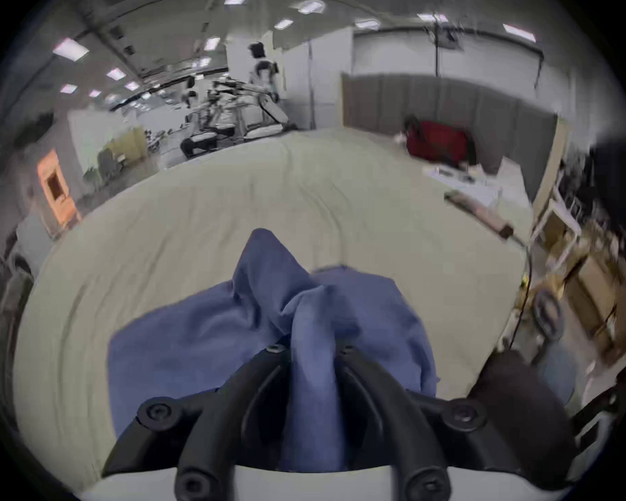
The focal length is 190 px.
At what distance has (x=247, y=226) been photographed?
0.289 meters

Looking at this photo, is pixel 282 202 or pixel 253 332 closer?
pixel 253 332

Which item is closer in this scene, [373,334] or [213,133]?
[373,334]

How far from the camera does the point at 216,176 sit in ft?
1.620

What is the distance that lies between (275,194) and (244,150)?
1.698 feet

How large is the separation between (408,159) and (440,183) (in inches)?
7.32

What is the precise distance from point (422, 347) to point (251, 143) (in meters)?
1.038

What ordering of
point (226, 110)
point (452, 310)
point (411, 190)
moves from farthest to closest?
point (226, 110) > point (411, 190) > point (452, 310)

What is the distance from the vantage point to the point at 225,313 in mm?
141

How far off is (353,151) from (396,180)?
25.7cm

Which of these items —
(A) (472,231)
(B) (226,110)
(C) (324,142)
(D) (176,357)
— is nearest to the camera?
(D) (176,357)

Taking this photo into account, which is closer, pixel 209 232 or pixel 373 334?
pixel 373 334

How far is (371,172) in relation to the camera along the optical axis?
444mm

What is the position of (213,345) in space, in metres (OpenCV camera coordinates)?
(-0.076, 0.072, 0.123)

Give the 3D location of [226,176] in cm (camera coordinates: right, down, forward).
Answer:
(-24.3, -20.9, 48.5)

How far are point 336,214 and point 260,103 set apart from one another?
2.514 m

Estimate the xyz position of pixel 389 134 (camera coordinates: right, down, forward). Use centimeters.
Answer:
(38.2, -58.4, 81.3)

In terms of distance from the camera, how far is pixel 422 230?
269 mm

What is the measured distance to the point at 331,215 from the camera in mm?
301

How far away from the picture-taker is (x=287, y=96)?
122.99 inches

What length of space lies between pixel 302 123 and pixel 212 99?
179.1 centimetres

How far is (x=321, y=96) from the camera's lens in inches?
96.18

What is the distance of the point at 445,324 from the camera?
0.519 feet
